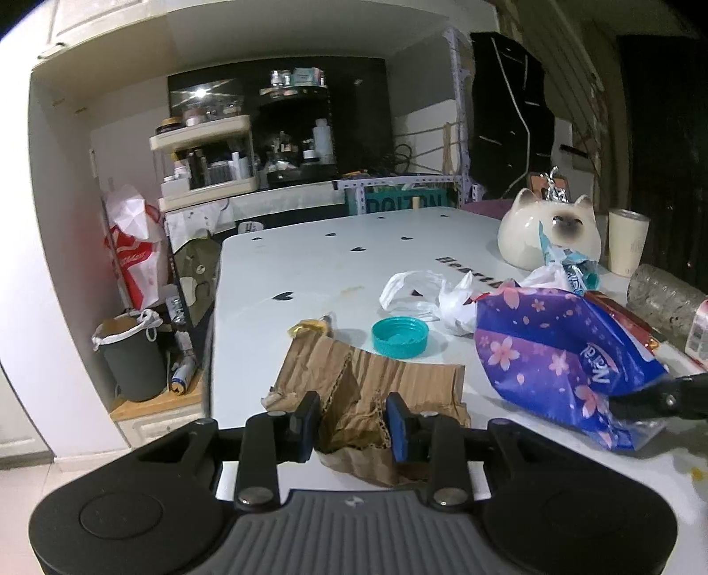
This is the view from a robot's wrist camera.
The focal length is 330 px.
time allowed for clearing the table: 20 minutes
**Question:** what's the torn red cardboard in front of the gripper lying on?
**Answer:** the cardboard is brown, and it's on the white table

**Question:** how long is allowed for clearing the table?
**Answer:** 20 minutes are allowed for clearing the table.

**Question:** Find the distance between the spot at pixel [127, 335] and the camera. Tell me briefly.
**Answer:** Roughly 903 millimeters from the viewpoint.

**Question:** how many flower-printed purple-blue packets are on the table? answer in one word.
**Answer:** one

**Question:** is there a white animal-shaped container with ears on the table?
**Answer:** yes, toward the back right

